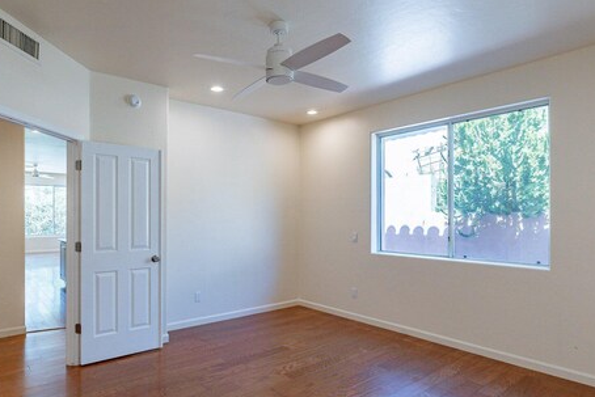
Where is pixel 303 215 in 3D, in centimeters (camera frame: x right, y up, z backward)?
(6, -27, -578)

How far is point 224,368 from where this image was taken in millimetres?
3307

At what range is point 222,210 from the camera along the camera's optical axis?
4.88 m

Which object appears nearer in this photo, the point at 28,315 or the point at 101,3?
the point at 101,3

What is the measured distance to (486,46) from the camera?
3327mm

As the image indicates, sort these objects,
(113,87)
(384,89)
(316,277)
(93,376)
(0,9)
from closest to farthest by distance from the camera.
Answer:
(0,9)
(93,376)
(113,87)
(384,89)
(316,277)

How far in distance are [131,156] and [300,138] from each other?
9.31ft

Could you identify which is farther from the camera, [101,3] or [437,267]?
[437,267]

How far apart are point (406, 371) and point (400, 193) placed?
2.16 metres

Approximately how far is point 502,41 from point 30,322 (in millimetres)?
5862

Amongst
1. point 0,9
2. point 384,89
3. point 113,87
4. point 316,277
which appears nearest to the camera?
point 0,9

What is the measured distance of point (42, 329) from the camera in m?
4.15

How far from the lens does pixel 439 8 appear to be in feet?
8.82

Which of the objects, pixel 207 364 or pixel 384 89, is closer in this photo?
pixel 207 364

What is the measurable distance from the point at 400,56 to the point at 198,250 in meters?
3.07

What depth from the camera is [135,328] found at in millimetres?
3605

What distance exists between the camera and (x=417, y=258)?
14.7ft

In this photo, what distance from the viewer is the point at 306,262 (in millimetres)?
5700

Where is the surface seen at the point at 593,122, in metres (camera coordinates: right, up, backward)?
(2.38, 0.61, -3.41)

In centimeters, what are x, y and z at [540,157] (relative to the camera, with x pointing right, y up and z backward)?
(219, 36, -375)

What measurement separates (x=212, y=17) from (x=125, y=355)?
3.16 meters

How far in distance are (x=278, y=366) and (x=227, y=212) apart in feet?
7.15

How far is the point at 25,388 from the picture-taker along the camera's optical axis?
8.90ft
